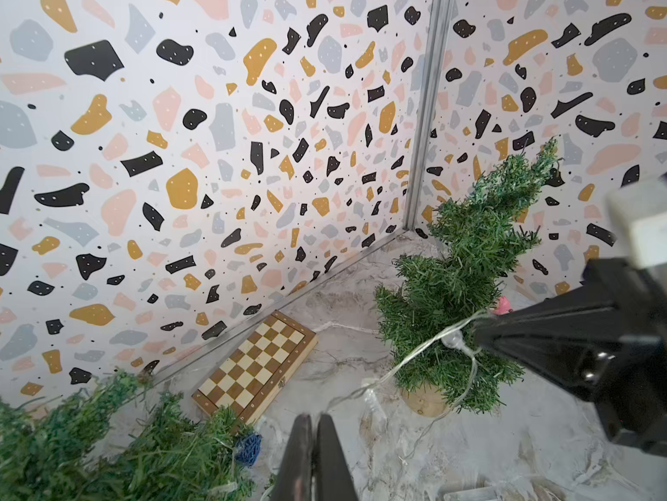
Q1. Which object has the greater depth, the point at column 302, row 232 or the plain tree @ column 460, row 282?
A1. The point at column 302, row 232

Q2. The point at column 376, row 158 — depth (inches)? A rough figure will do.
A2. 30 inches

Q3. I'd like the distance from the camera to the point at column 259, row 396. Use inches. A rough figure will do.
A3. 20 inches

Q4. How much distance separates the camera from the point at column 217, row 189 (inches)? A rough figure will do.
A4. 21 inches

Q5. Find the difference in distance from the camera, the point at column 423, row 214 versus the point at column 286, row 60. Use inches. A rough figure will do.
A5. 17 inches

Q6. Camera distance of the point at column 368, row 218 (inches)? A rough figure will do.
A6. 34 inches

